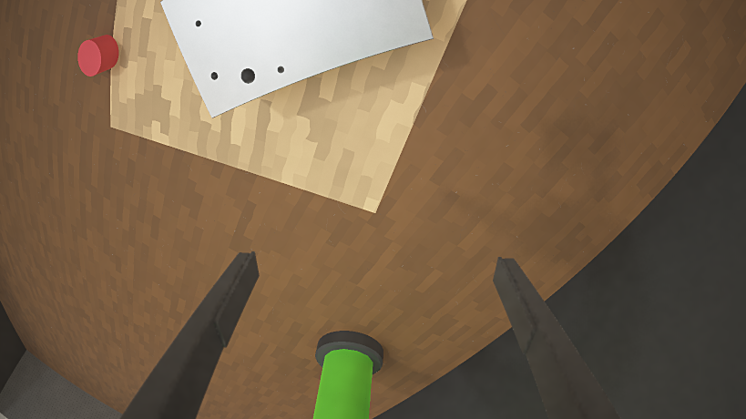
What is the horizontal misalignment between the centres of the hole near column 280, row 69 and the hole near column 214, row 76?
45 millimeters

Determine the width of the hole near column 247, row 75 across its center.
10 millimeters

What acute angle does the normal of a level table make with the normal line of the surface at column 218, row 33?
0 degrees

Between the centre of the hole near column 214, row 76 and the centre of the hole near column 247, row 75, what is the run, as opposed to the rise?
23 millimeters

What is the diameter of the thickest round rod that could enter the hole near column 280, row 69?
4 millimeters

